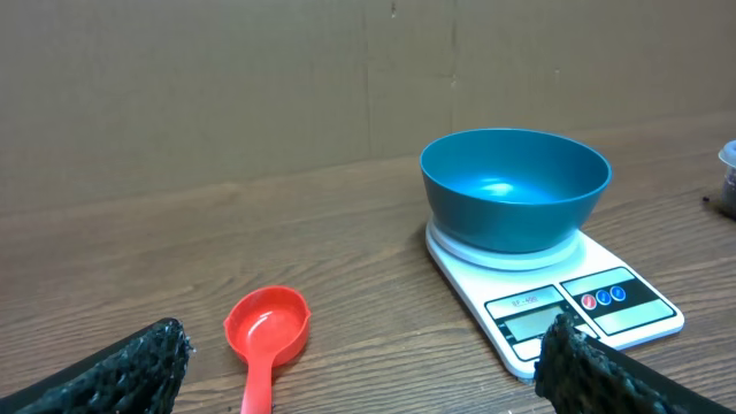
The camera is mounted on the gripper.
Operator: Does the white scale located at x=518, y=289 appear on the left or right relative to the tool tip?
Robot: right
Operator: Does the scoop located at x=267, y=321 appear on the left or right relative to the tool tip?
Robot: left
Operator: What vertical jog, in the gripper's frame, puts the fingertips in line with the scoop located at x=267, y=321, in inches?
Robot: 5.9 down
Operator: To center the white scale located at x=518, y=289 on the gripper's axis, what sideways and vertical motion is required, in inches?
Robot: 4.9 right, 5.0 down
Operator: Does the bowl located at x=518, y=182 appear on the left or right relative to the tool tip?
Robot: right
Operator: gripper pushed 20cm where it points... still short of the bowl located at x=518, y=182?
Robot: Yep.
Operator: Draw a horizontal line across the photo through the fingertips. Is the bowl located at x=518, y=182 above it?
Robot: Yep.
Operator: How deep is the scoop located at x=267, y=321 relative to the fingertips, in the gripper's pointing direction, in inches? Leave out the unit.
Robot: 6.6
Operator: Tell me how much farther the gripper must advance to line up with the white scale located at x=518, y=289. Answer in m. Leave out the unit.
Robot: 0.181
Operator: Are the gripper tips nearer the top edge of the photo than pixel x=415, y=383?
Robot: Yep.
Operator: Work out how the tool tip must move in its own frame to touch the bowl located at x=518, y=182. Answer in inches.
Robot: 6.5 right, 3.4 down, 12.5 forward
